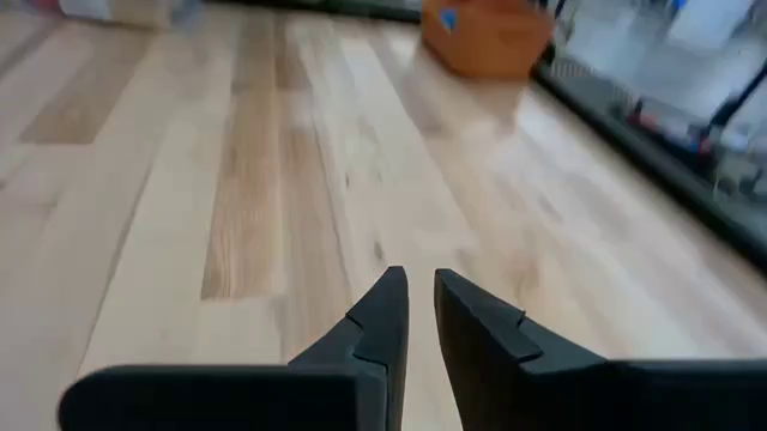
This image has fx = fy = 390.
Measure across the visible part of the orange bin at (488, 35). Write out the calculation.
True size ≈ 17.8 cm
Edges: (424, 39), (549, 39)
Size in pixels = 549 - 424 = 125 px
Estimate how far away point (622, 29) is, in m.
4.415
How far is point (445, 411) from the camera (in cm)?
18.2
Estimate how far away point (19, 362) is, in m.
0.164
